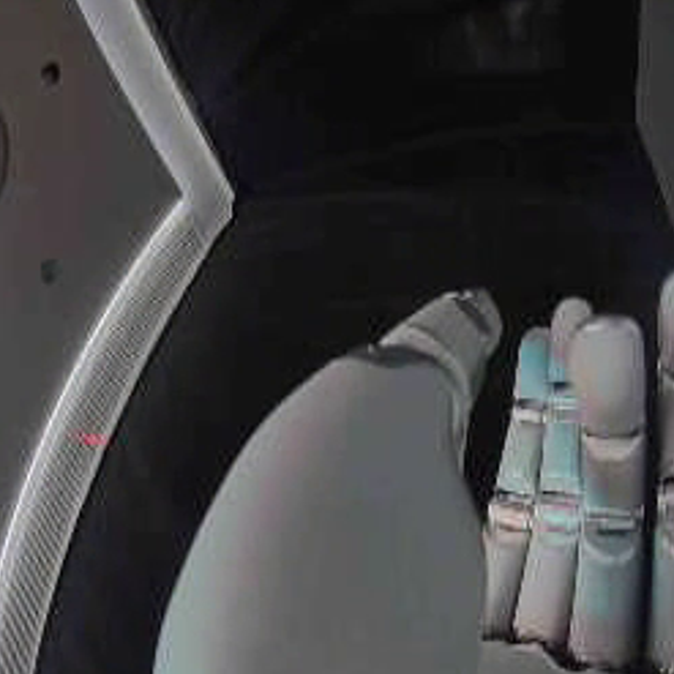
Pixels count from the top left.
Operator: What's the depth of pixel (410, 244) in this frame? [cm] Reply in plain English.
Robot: Somewhere near 100 cm.
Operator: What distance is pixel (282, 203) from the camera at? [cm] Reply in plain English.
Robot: 150 cm, roughly.
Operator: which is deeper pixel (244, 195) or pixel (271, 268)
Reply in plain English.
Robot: Pixel (244, 195) is further away.
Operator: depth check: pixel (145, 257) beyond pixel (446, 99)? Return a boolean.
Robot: true
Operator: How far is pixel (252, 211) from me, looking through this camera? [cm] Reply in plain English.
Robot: About 161 cm.
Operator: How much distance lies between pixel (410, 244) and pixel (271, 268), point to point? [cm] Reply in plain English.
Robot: Close to 52 cm.
